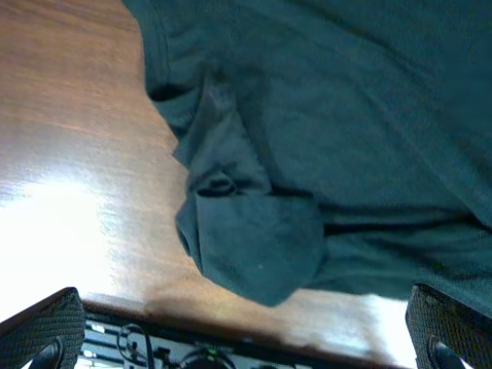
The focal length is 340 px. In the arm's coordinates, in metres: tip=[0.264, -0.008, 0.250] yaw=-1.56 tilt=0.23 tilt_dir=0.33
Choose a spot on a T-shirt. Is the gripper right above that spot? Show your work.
T-shirt: at (369, 116)
Spot straight below the gripper: (267, 159)
Error right in the image ≈ 0.101 m
Error up in the image ≈ 0.046 m
Image right, in the arm's axes = (cos(yaw), sin(yaw)) = (cos(-1.56), sin(-1.56)) = (0.011, -1.000)
Image up, in the arm's axes = (-sin(yaw), cos(yaw)) = (1.000, 0.011)
Move = error right × image right + error up × image up = 0.101 × (0.011, -1.000) + 0.046 × (1.000, 0.011) = (0.047, -0.100) m
Goal = tip + move = (0.264, -0.008) + (0.047, -0.100) = (0.311, -0.108) m
Length of the move = √(0.047² + (-0.100)²) = 0.110 m
Lined up (within 0.02 m)? 0.110 ≥ 0.02, so no
